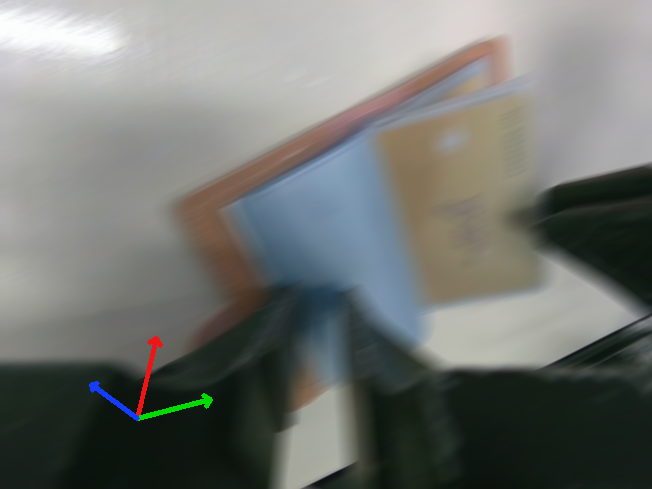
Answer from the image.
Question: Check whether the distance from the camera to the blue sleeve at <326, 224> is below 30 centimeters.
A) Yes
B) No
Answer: A) Yes

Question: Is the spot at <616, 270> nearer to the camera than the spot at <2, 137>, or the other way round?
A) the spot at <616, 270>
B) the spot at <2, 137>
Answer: B) the spot at <2, 137>

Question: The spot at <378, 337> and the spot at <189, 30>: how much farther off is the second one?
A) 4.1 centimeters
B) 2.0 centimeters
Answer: B) 2.0 centimeters

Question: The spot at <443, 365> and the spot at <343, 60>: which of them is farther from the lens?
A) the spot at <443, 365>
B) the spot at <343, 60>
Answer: A) the spot at <443, 365>

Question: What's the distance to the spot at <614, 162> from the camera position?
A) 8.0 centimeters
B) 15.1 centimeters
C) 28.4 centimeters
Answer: C) 28.4 centimeters

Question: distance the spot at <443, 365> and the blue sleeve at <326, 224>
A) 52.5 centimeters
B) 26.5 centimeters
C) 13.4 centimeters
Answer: C) 13.4 centimeters

